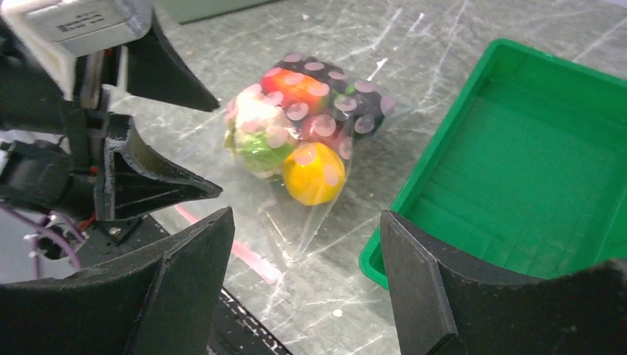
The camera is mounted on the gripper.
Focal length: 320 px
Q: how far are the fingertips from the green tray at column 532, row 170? 40.4 centimetres
